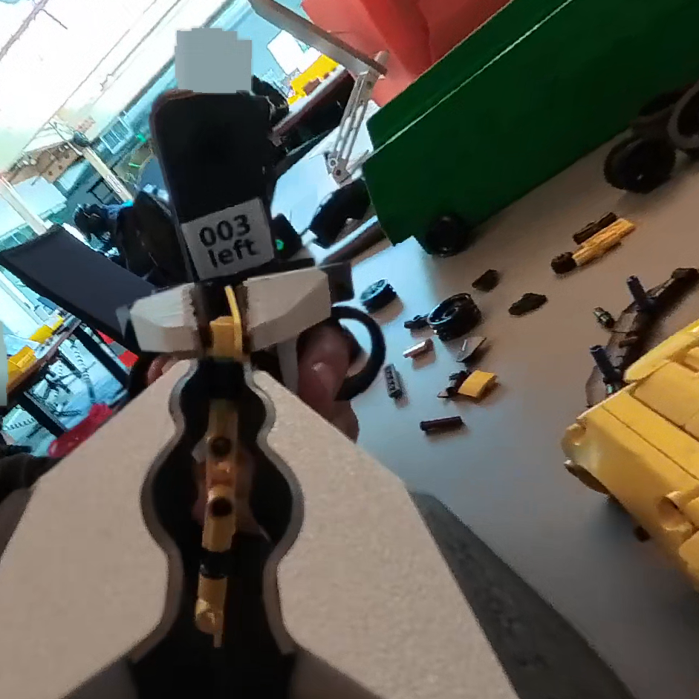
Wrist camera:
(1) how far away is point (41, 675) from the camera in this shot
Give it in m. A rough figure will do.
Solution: 0.06m
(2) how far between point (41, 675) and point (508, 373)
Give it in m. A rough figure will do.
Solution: 0.32m
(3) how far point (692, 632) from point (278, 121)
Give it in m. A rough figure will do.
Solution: 3.03m
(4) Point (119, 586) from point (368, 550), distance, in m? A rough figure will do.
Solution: 0.03m
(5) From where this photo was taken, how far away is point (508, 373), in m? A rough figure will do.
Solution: 0.35m
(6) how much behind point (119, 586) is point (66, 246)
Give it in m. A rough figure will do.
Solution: 1.18m
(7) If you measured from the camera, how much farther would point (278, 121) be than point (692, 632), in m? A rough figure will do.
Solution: 2.78m
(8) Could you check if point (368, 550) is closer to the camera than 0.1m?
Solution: Yep
